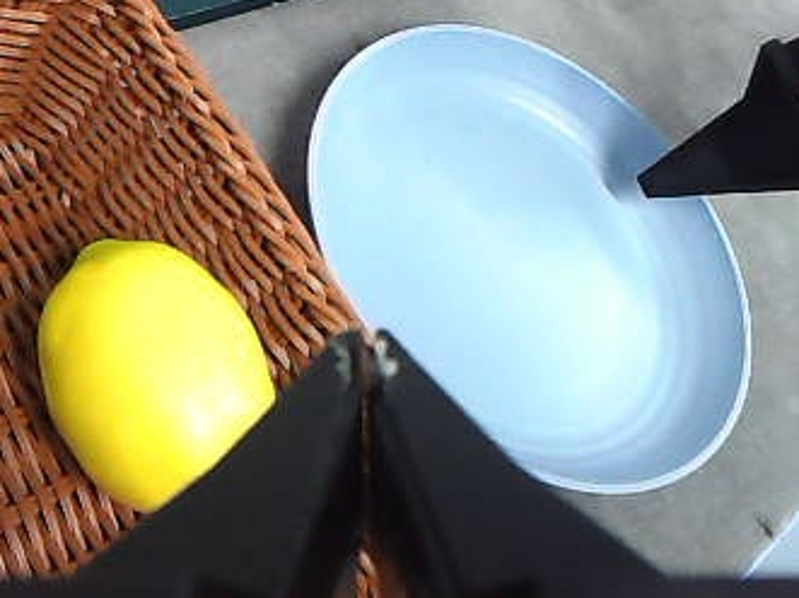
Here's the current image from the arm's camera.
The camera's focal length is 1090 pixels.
Query: For someone standing behind the camera and looking the same way, is the lemon to their right or left?
a. left
b. right
Result: a. left
Query: Which thirds line would the lemon have to cross the centre of the frame to reach: left or right?
a. right
b. left
Result: a. right
